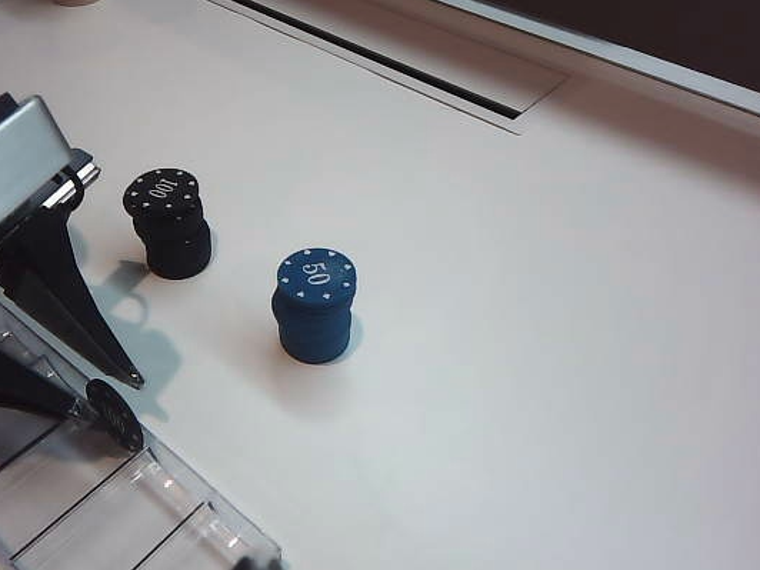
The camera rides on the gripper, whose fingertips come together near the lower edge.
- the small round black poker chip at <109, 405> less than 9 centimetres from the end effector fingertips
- no
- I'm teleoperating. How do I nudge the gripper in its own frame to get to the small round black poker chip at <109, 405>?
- 8.9 centimetres left, 10.8 centimetres down, 16.1 centimetres forward
